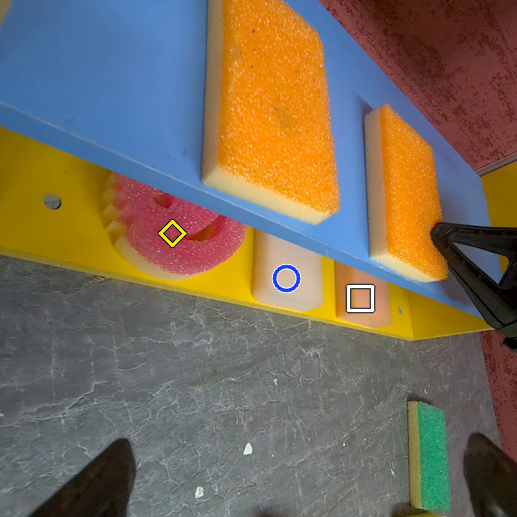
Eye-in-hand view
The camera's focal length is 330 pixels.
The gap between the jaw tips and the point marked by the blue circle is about 22.0 centimetres.
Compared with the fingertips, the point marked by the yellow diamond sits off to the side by 8.6 centimetres left.
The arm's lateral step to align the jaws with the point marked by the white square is 7.4 centimetres right.
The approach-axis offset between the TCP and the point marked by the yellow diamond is 15.7 centimetres.
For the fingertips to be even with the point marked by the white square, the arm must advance 26.2 centimetres.
